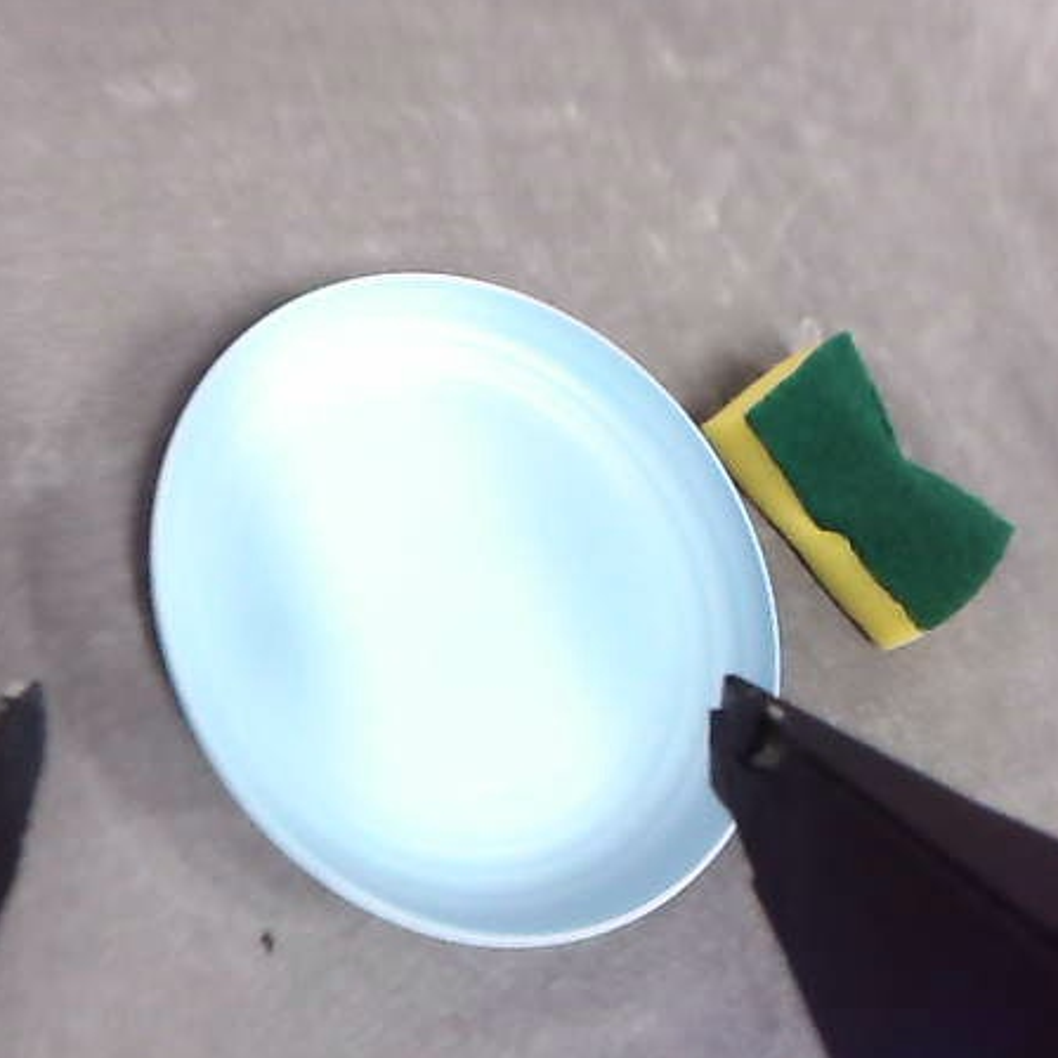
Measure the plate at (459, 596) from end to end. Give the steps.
Real size ≈ 20.2 cm
Opposite edges: (274, 312), (653, 908)
Size in pixels = √((653 − 274)² + (908 − 312)²) = 706 px
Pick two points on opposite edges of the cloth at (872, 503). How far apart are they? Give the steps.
Real size ≈ 10.6 cm
Opposite edges: (762, 376), (963, 608)
Size in pixels = √((963 − 762)² + (608 − 376)²) = 307 px
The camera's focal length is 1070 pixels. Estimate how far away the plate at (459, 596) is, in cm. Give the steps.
Distance from the camera = focal length × real size / size in pixels = 1070 × 20.2 / 706 = 30.6 cm
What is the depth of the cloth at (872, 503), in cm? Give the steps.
Distance from the camera = focal length × real size / size in pixels = 1070 × 10.6 / 307 = 36.9 cm
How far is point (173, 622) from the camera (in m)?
0.281
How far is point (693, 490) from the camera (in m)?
0.368
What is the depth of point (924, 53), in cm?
57.3
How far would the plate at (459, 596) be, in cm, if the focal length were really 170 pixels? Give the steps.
Distance from the camera = focal length × real size / size in pixels = 170 × 20.2 / 706 = 4.9 cm
